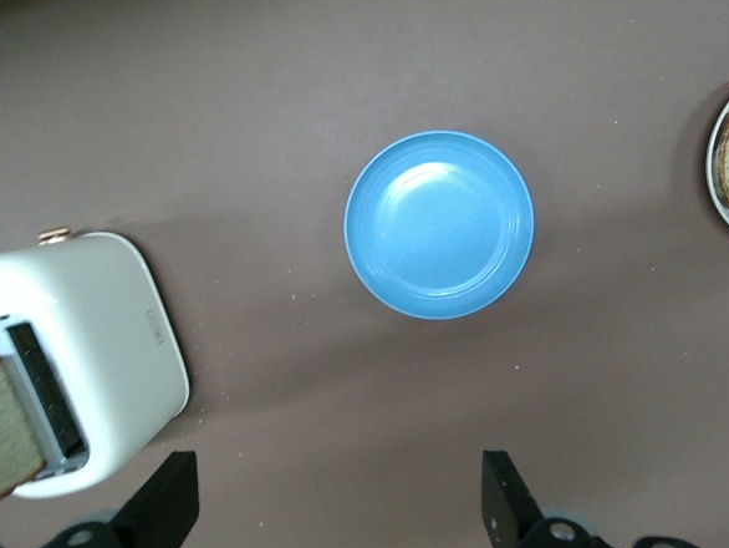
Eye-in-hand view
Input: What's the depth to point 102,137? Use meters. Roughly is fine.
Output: 0.54
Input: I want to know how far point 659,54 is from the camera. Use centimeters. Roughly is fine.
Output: 49
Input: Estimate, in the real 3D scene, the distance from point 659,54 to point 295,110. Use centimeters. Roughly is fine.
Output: 38
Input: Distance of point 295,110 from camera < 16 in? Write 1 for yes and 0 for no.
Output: 0
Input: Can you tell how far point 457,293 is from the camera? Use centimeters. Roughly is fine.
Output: 54
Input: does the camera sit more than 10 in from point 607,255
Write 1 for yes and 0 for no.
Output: 1
